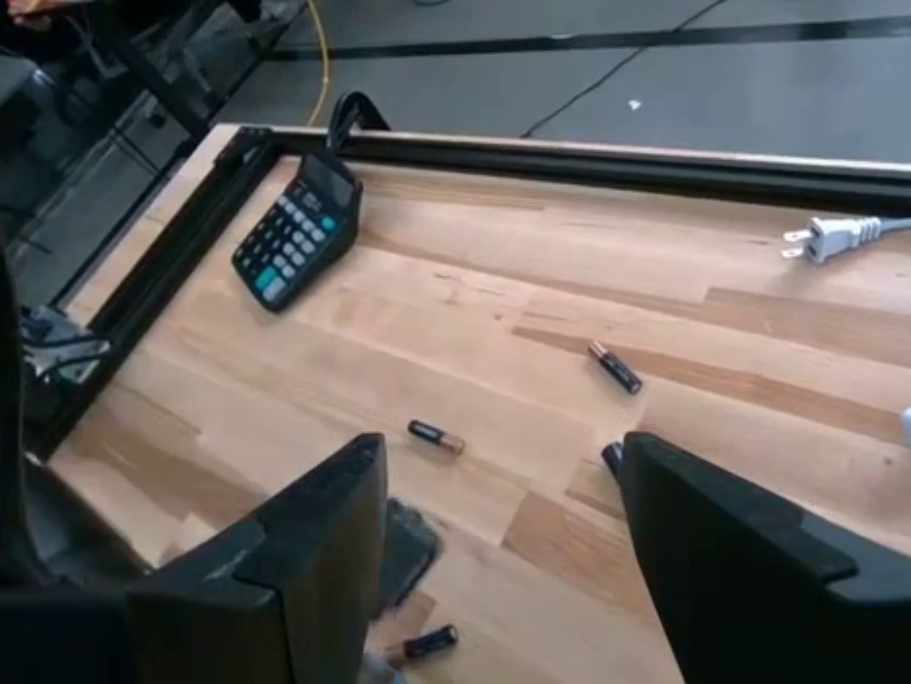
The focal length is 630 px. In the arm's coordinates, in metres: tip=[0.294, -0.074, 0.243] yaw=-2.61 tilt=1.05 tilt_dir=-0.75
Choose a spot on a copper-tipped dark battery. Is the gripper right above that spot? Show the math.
Copper-tipped dark battery: at (607, 358)
Spot straight below the gripper: (716, 677)
Gap right in the image ≈ -0.023 m
Gap up in the image ≈ 0.182 m
Image right, in the arm's axes = (cos(yaw), sin(yaw)) = (cos(-2.61), sin(-2.61)) = (-0.862, -0.507)
Image up, in the arm's axes = (-sin(yaw), cos(yaw)) = (0.507, -0.862)
Move = gap right × image right + gap up × image up = -0.023 × (-0.862, -0.507) + 0.182 × (0.507, -0.862) = (0.112, -0.145) m
New position = tip + move = (0.294, -0.074) + (0.112, -0.145) = (0.406, -0.219) m
Length of the move = √(0.112² + (-0.145)²) = 0.183 m
Lined up (within 0.02 m)? 0.183 ≥ 0.02, so no
